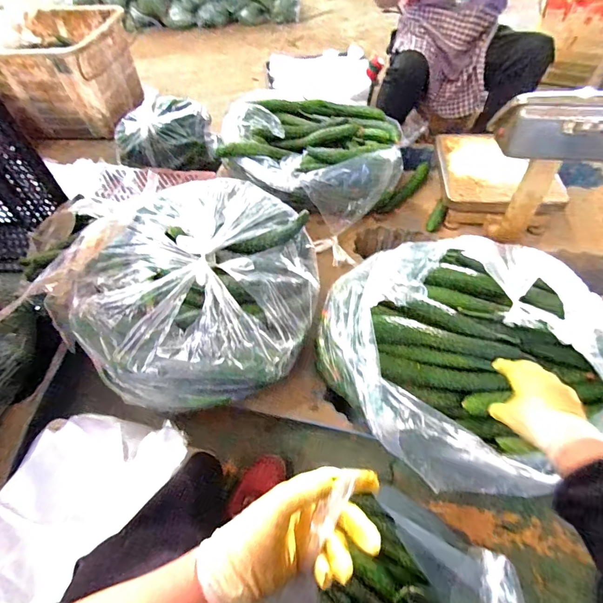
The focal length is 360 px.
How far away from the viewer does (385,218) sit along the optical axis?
3.445 ft

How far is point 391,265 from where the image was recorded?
2.179 feet

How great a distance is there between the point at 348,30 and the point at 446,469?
274.6 centimetres

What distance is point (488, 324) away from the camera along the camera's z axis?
65.6 centimetres

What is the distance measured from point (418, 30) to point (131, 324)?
1274 millimetres

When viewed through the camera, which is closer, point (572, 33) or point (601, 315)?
point (601, 315)

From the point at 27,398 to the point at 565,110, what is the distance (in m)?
1.147

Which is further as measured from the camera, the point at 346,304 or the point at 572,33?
the point at 572,33

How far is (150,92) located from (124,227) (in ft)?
2.713

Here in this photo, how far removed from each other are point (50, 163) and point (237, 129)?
984mm

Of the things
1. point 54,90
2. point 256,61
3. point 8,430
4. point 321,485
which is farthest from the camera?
point 256,61

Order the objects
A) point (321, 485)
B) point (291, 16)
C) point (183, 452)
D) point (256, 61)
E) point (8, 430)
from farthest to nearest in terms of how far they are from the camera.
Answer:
1. point (291, 16)
2. point (256, 61)
3. point (8, 430)
4. point (183, 452)
5. point (321, 485)

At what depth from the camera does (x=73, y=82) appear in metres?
1.446

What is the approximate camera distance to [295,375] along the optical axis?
74.2 centimetres

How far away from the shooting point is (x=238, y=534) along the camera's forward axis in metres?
0.291

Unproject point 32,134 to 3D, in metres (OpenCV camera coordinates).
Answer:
(-1.113, -0.691, 1.508)

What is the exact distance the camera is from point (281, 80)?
1.701 m

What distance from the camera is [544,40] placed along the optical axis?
3.533 feet

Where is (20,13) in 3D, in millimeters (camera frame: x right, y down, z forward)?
(-1320, -1351, 1710)

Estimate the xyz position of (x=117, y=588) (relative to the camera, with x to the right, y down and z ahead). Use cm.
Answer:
(-15.0, 23.5, 29.8)

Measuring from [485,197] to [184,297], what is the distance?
0.810 m

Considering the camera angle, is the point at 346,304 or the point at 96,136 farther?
the point at 96,136

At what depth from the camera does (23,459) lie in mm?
649
